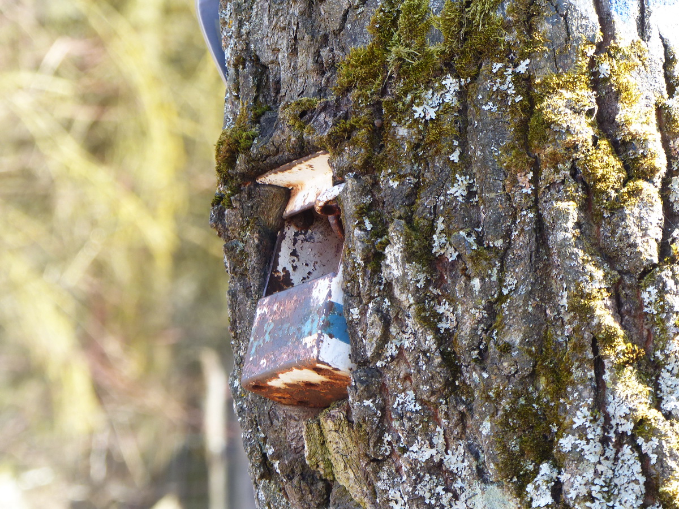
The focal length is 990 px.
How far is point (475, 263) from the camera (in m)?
0.46
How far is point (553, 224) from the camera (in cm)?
44.9
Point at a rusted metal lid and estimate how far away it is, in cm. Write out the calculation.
Position in the image: (302, 180)
Opposite edges: (260, 183), (329, 165)
Apparent span = sqrt((329 - 260)**2 + (183 - 165)**2) = 71 px
True span ~ 4.0 cm
Distance from the camera = focal length * true span / apparent span = 990 * 4.0 / 71 = 55.8 cm
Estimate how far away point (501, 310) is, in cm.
45.5
